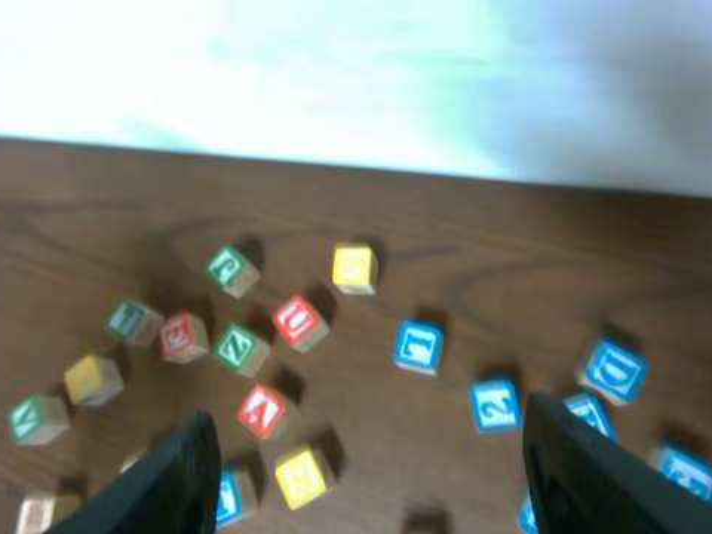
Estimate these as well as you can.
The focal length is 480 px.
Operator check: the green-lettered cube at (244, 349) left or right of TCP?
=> Going by the photo, left.
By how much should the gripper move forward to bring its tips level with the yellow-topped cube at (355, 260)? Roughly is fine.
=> 28 centimeters or so.
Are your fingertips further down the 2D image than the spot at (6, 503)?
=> No.
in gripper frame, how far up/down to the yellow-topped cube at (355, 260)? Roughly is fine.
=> It's 9 centimeters down.
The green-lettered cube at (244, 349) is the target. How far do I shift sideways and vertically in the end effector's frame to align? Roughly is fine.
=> Shift 9 centimeters left and 15 centimeters down.
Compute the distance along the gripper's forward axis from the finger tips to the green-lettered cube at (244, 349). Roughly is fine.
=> 25 centimeters ahead.
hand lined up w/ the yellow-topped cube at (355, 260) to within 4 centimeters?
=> No.
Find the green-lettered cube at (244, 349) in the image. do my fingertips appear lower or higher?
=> In the image, the fingertips appear lower than the green-lettered cube at (244, 349).
